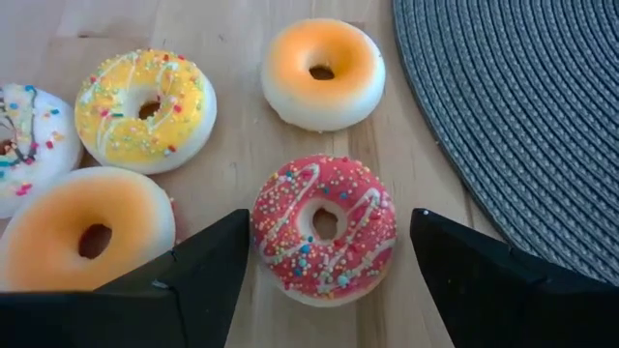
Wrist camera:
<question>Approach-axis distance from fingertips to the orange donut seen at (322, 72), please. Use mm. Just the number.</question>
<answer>37</answer>
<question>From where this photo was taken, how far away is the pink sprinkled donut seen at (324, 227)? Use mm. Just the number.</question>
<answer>103</answer>
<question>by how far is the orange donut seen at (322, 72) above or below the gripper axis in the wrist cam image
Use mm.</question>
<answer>up: 49</answer>
